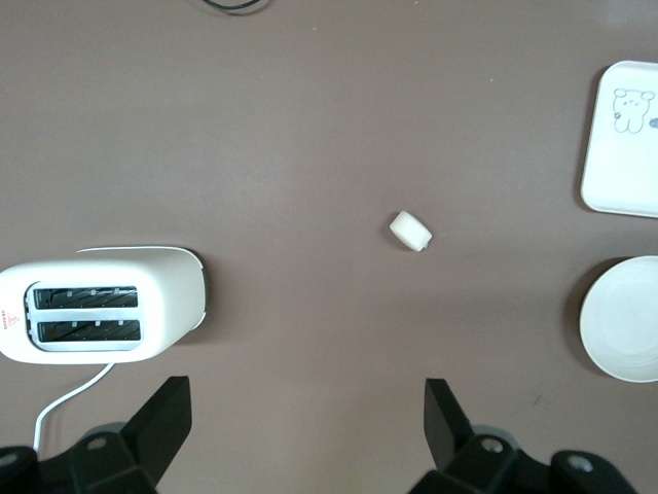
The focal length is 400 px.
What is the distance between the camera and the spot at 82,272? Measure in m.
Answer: From the viewpoint of this photo, the spot at 82,272 is 0.471 m away.
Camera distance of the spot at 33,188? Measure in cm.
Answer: Along the camera's viewing axis, the spot at 33,188 is 62.2 cm out.
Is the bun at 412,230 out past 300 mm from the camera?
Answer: yes
